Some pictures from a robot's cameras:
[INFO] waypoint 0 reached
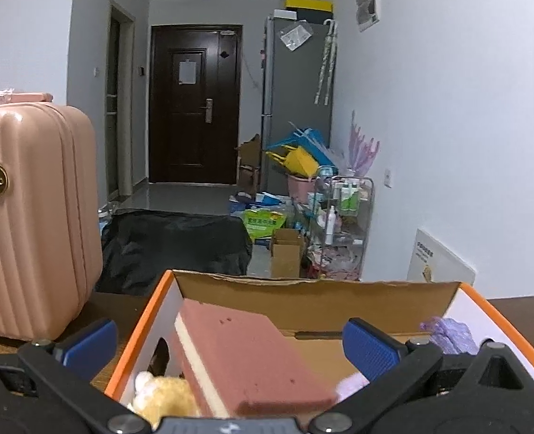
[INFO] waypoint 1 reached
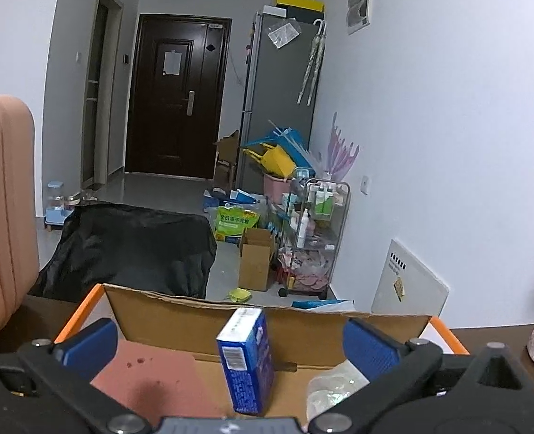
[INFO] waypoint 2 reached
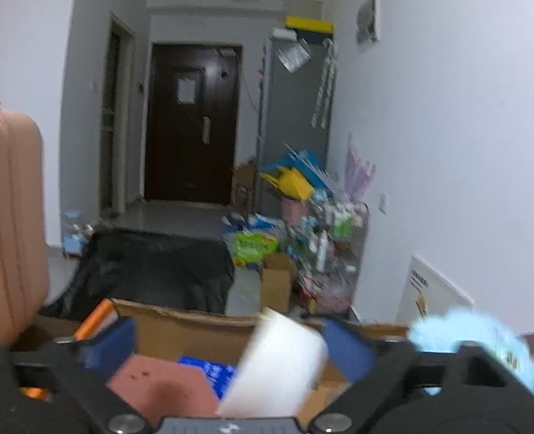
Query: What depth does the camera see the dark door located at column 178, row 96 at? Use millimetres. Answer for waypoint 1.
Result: about 4247 millimetres
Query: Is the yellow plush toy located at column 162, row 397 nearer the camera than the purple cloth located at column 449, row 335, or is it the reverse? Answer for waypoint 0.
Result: the yellow plush toy
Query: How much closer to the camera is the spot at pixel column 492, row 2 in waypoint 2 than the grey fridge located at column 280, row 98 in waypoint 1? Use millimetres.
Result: 1948 millimetres
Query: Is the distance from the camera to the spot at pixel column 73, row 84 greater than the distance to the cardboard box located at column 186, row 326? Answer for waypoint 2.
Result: yes
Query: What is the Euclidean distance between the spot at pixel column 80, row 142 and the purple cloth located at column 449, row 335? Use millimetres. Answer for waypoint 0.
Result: about 391 millimetres
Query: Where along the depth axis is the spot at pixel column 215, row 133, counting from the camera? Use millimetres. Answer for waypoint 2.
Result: about 4452 millimetres
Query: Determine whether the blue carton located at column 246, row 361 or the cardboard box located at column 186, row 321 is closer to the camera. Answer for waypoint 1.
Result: the blue carton
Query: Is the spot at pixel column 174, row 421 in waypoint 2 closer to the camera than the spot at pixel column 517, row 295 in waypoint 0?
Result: yes
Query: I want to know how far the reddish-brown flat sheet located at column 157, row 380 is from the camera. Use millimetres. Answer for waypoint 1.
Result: about 170 millimetres
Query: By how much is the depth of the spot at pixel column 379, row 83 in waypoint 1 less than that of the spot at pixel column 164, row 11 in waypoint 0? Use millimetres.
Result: 2311 millimetres
